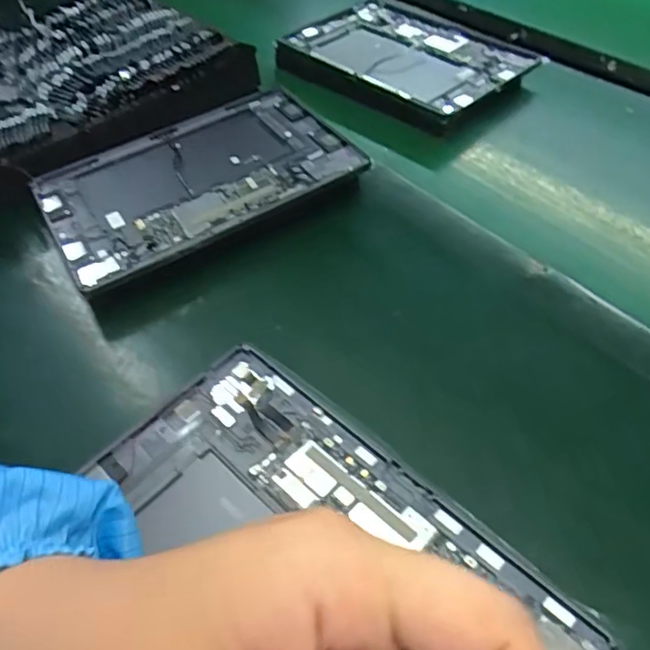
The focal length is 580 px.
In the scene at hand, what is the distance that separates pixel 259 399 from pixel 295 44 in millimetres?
498

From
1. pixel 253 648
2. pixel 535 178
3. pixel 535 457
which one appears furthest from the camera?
pixel 535 178

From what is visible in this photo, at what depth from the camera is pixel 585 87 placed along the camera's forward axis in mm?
620

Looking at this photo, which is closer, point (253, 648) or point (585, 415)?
point (253, 648)

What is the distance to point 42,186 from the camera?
0.494 m

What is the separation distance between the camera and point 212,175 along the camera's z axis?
49.1 centimetres

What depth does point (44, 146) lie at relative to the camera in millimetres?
508

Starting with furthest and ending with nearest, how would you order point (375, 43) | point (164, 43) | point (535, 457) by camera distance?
point (375, 43)
point (164, 43)
point (535, 457)

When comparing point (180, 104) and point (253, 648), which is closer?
point (253, 648)

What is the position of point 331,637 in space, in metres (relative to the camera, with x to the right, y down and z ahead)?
(0.001, 0.065, 0.121)

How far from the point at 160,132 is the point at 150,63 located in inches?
3.61

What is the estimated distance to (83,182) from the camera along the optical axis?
1.661ft

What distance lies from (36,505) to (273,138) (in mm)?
423

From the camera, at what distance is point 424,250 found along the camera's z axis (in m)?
0.471

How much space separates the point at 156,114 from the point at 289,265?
0.210 m

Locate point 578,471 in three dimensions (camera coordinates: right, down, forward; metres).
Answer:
(0.150, 0.086, 0.342)

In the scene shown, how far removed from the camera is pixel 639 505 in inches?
12.85

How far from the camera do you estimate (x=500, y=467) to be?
35.4cm

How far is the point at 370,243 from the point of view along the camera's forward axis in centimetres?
47.7

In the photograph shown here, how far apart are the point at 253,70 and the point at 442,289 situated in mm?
326

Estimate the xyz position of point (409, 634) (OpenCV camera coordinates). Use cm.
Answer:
(1.8, 6.5, 12.2)

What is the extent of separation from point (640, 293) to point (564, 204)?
10.7cm

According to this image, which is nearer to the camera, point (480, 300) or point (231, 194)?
point (480, 300)
